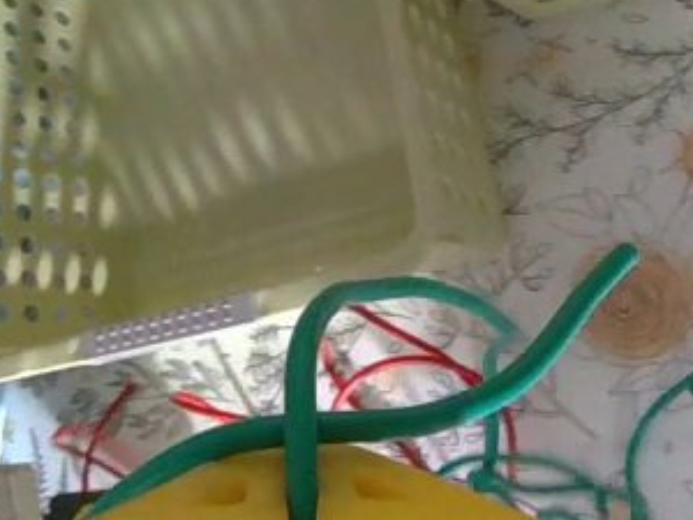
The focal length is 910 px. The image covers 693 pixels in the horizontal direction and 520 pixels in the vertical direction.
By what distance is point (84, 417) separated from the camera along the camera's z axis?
437 mm

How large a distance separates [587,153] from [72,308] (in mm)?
228

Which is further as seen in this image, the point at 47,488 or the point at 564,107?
the point at 47,488

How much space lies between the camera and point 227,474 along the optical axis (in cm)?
8.6

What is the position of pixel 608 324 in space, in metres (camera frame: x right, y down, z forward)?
(0.087, 0.021, 0.311)

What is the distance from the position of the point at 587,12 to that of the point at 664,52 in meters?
0.031

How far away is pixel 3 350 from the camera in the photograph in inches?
14.20

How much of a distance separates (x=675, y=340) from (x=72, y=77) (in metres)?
0.293

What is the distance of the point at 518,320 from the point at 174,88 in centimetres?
19.4

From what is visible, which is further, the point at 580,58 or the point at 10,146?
the point at 10,146

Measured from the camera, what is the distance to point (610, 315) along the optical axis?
31.1cm

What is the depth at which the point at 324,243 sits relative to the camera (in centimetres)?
36.8

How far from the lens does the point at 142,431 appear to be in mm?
416

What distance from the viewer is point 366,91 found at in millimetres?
361

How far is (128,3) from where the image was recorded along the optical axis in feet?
1.427

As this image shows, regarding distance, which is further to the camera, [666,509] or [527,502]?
[527,502]

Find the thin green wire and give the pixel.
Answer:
[299,405]

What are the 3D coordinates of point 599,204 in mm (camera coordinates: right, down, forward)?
(86, -20, 314)
